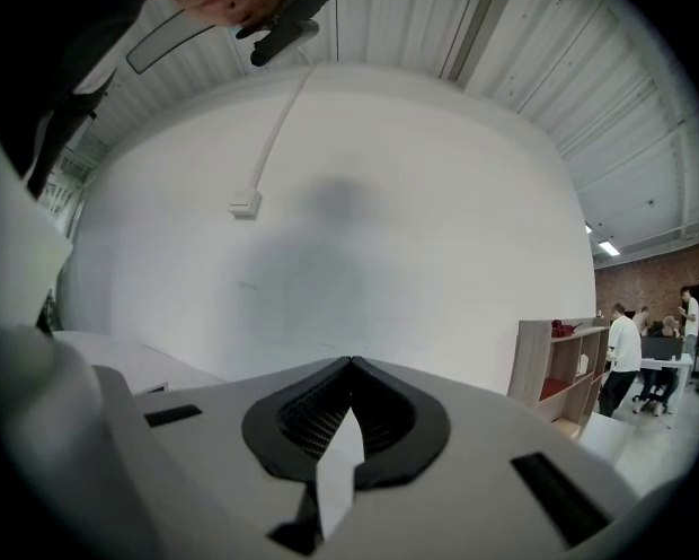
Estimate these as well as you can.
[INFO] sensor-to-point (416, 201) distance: 498 mm
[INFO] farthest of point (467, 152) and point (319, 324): point (467, 152)
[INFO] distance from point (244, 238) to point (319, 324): 359 mm
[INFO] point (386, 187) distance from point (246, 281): 526 mm
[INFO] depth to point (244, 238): 487 mm
